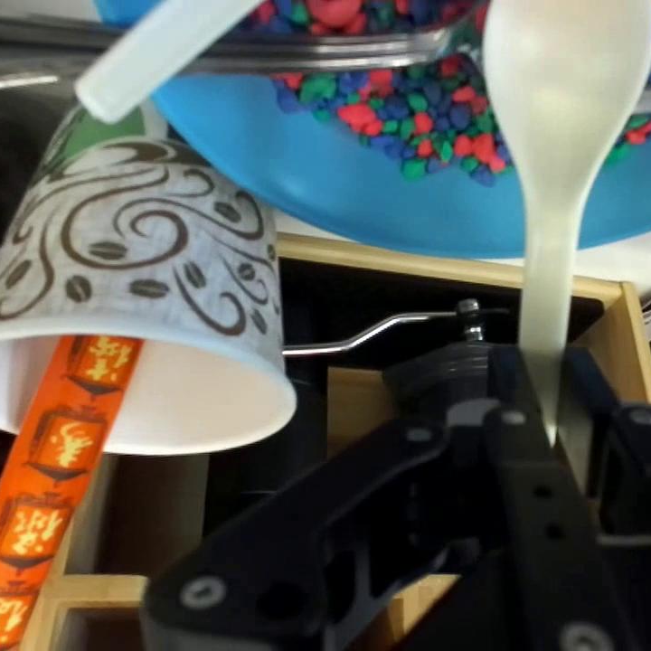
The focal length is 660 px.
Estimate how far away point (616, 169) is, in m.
0.204
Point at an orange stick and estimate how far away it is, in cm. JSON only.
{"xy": [53, 451], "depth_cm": 19.6}
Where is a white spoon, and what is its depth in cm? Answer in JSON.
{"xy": [567, 99], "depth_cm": 14.1}
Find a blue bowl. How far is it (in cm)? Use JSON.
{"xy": [387, 202], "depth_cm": 20.1}
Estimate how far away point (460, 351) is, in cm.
32.9
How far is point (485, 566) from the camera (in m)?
0.091
